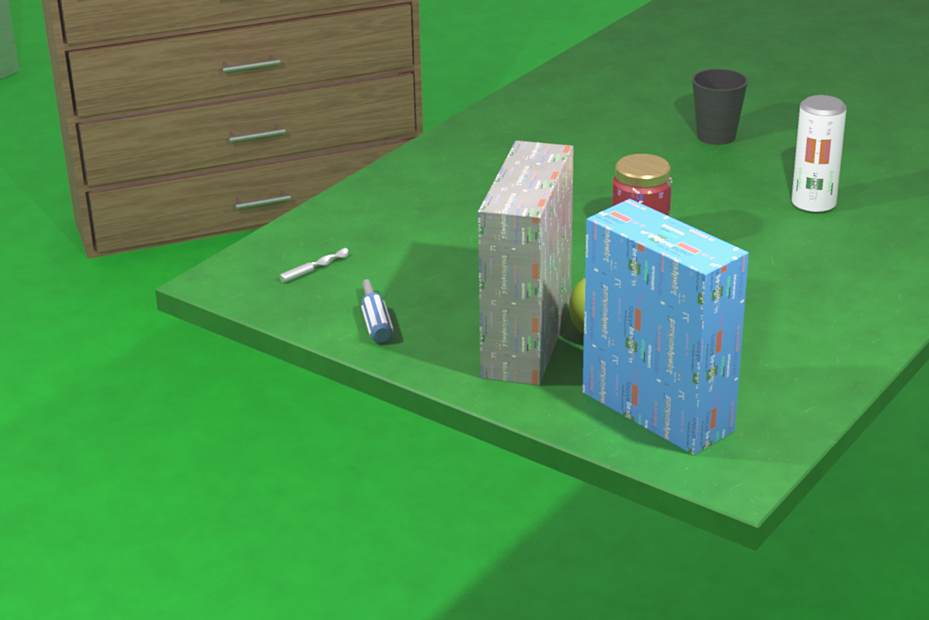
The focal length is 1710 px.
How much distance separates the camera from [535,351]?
1.720 m

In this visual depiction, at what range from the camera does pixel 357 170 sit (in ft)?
11.746

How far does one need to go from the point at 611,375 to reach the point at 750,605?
969 millimetres

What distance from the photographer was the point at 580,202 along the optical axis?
82.22 inches

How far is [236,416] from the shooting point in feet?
9.784

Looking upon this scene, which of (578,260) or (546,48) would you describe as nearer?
(578,260)

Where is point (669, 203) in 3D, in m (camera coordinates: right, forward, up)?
(0.235, 1.958, 0.122)

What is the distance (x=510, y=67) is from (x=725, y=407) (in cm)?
276.0

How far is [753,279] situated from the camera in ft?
6.297

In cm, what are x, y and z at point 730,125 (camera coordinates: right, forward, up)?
(34.3, 220.6, 23.8)

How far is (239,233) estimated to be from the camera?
140.31 inches

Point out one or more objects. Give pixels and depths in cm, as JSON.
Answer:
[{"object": "cup", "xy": [718, 104], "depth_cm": 218.3}]

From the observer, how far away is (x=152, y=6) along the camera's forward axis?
10.690 ft

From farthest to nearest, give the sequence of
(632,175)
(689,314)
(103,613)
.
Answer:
(103,613) → (632,175) → (689,314)

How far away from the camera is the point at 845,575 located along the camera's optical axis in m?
2.587

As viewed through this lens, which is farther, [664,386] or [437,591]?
[437,591]

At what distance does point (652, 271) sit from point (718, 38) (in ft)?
3.421

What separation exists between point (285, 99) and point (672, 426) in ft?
6.449
